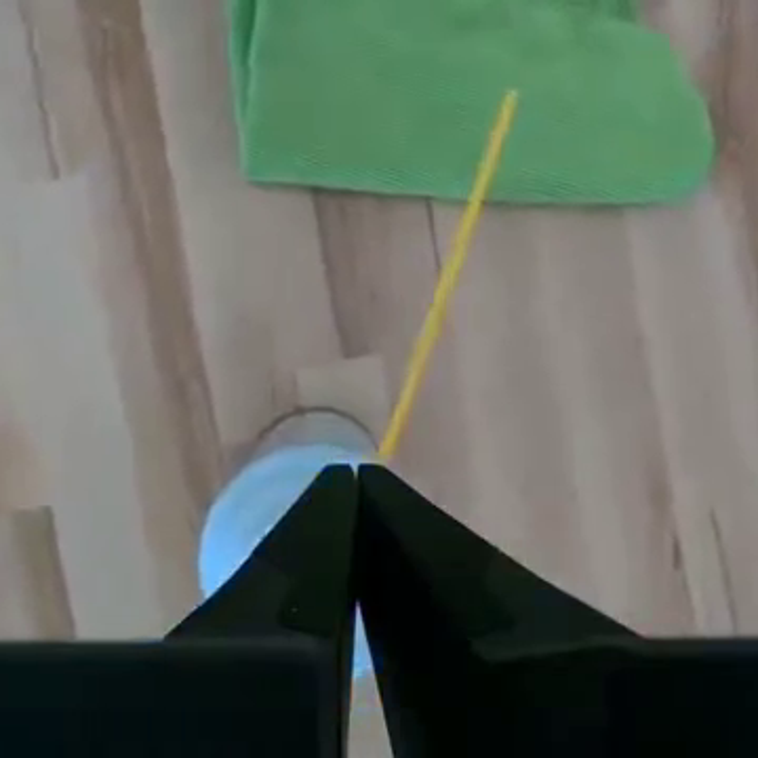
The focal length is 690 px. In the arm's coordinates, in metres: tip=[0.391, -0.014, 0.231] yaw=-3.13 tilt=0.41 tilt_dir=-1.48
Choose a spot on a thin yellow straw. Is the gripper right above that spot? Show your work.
Thin yellow straw: pixel (432, 327)
Spot straight below the gripper: (333, 443)
Gap right in the picture: about 0.050 m
Gap up in the picture: about 0.058 m
Picture right, in the arm's axes = (cos(yaw), sin(yaw)) = (cos(-3.13), sin(-3.13)) = (-1.000, -0.012)
Picture up, in the arm's axes = (-sin(yaw), cos(yaw)) = (0.012, -1.000)
Move = gap right * picture right + gap up * picture up = 0.050 * (-1.000, -0.012) + 0.058 * (0.012, -1.000) = (-0.049, -0.059) m
New position = tip + move = (0.391, -0.014) + (-0.049, -0.059) = (0.342, -0.073) m
Length of the move = sqrt((-0.049)^2 + (-0.059)^2) = 0.077 m
Lined up (within 0.02 m)? 0.077 >= 0.02, so no
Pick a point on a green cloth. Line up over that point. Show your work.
Green cloth: pixel (371, 76)
Spot straight below the gripper: (333, 443)
Gap right in the picture: about 0.019 m
Gap up in the picture: about 0.175 m
Picture right, in the arm's axes = (cos(yaw), sin(yaw)) = (cos(-3.13), sin(-3.13)) = (-1.000, -0.012)
Picture up, in the arm's axes = (-sin(yaw), cos(yaw)) = (0.012, -1.000)
Move = gap right * picture right + gap up * picture up = 0.019 * (-1.000, -0.012) + 0.175 * (0.012, -1.000) = (-0.017, -0.175) m
New position = tip + move = (0.391, -0.014) + (-0.017, -0.175) = (0.374, -0.189) m
Length of the move = sqrt((-0.017)^2 + (-0.175)^2) = 0.176 m
Lined up before the move (within 0.02 m)? 0.176 >= 0.02, so no
